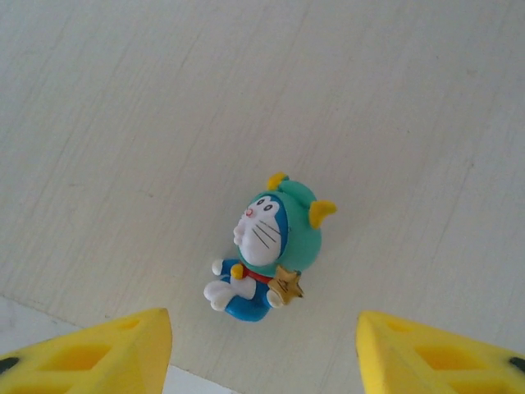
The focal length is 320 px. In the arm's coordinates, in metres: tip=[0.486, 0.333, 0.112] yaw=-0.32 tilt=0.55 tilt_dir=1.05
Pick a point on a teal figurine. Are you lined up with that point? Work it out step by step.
Teal figurine: at (267, 247)
Spot straight below the gripper: (258, 309)
Offset right in the picture ≈ 0.002 m
Offset up in the picture ≈ 0.022 m
Picture right, in the arm's axes = (cos(yaw), sin(yaw)) = (cos(-0.32), sin(-0.32)) = (0.949, -0.315)
Picture up, in the arm's axes = (-sin(yaw), cos(yaw)) = (0.315, 0.949)
Move = offset right × picture right + offset up × picture up = 0.002 × (0.949, -0.315) + 0.022 × (0.315, 0.949) = (0.009, 0.020) m
Target = tip + move = (0.486, 0.333) + (0.009, 0.020) = (0.495, 0.353) m
Length of the move = √(0.009² + 0.020²) = 0.022 m
Lined up (within 0.02 m)? 0.022 ≥ 0.02, so no
